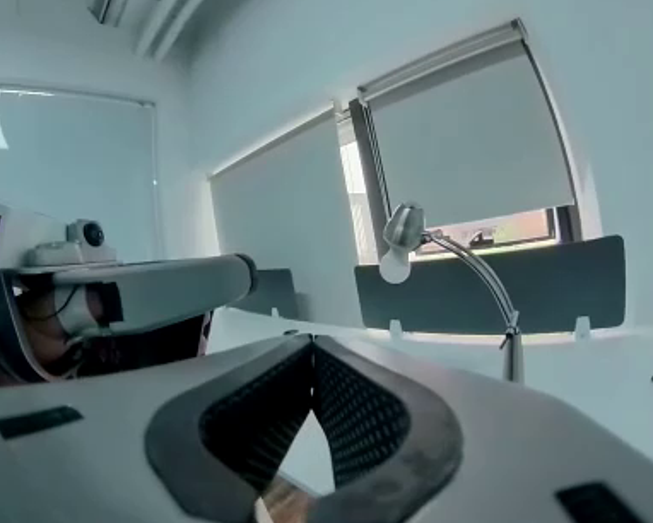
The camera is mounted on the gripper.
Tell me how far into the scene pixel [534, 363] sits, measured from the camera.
0.536 m
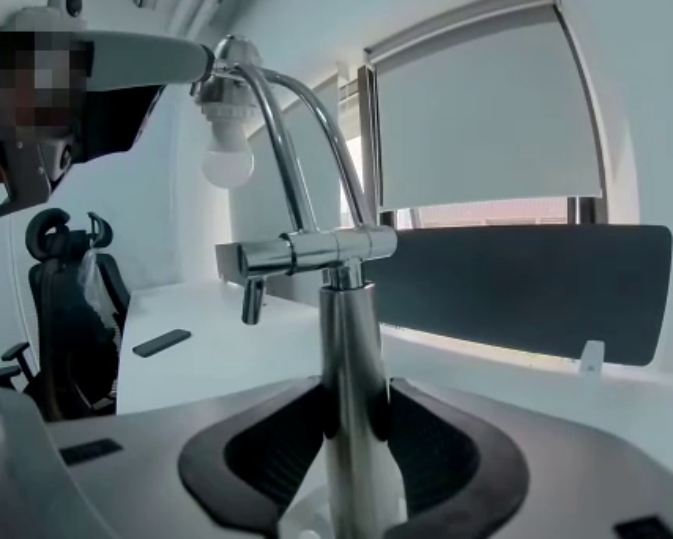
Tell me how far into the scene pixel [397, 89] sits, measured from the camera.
0.740 m
